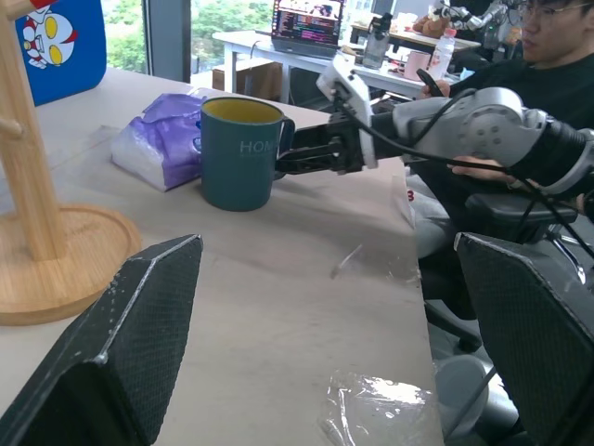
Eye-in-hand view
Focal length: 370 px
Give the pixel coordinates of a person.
x=557, y=56

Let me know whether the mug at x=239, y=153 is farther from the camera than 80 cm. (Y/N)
N

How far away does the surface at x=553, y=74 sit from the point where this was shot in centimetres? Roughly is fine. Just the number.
86

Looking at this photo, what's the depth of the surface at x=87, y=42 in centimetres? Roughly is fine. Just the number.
52

